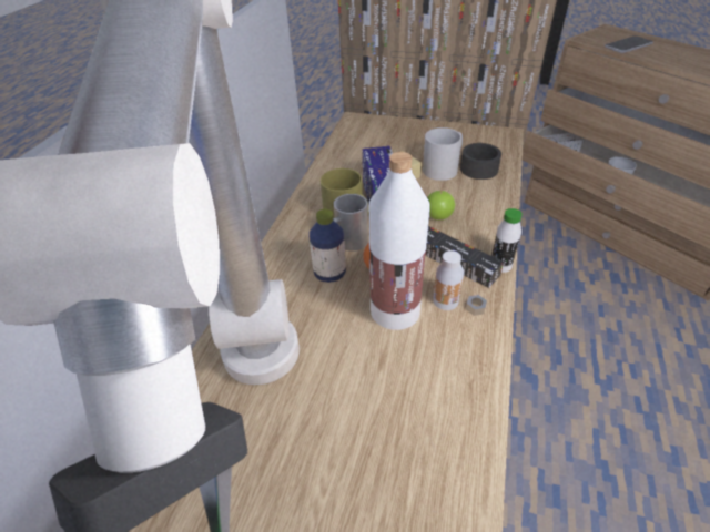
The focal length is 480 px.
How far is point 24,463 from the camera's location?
707 mm

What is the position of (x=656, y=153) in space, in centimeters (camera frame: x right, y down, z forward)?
(94.8, -35.4, 151.0)

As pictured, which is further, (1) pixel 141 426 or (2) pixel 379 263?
(2) pixel 379 263

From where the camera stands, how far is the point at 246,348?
732 mm

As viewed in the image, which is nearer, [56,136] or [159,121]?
[159,121]

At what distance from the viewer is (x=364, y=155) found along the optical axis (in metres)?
1.080

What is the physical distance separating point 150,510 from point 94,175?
7.49 inches

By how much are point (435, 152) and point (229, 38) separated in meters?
0.523

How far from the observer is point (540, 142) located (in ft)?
5.696

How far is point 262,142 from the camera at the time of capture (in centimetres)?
129.1

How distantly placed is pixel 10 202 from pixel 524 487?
130.5 centimetres

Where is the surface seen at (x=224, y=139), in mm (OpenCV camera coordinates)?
(-143, -140, 527)

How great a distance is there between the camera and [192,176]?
27.6cm

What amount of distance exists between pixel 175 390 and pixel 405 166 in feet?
1.477

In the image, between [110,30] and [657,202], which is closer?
[110,30]

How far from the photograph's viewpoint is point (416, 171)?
115.1cm

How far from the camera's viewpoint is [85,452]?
2.716 ft

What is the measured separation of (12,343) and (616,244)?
1887 millimetres

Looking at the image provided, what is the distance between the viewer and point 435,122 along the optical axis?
1.377 m

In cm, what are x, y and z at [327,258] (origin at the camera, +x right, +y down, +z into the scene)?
(-5.0, -1.3, 87.6)

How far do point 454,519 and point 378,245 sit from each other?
37.7cm

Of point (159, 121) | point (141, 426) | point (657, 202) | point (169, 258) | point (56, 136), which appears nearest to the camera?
point (169, 258)

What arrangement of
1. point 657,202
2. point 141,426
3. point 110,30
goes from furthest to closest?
point 657,202 → point 110,30 → point 141,426
